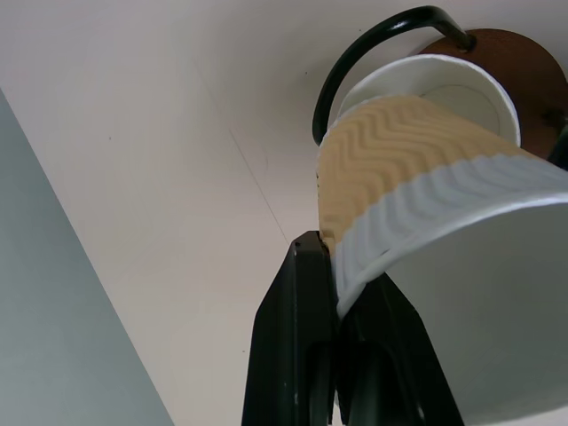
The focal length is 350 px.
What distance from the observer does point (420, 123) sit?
90 millimetres

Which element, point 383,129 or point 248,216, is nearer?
point 383,129

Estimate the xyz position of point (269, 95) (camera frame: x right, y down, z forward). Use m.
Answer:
(-0.013, -0.103, 0.304)

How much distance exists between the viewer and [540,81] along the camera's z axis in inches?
7.88

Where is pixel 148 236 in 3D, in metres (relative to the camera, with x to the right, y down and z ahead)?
(-0.179, 0.029, 0.462)

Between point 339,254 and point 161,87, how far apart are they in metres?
0.362

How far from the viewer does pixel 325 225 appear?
3.44 inches

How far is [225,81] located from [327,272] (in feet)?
0.970

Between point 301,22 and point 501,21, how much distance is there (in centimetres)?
13.6

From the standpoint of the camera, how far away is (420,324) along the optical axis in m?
0.063

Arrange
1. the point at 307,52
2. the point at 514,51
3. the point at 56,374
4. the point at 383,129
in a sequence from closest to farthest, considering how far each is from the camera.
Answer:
the point at 383,129
the point at 514,51
the point at 307,52
the point at 56,374

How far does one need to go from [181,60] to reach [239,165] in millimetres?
119

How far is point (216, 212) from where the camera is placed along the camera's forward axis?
1.262 ft

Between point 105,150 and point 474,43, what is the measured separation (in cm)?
42.6

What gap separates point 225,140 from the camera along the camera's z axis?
34.7cm

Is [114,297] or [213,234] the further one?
[114,297]

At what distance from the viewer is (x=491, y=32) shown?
8.07 inches

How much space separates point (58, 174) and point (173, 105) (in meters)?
0.306

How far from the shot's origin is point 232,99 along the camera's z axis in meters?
0.326

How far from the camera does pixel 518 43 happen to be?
0.200 meters

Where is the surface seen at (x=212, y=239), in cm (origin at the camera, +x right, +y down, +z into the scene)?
(-8.2, 2.8, 40.1)

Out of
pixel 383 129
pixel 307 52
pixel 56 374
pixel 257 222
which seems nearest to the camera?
pixel 383 129

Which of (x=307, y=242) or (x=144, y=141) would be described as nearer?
(x=307, y=242)
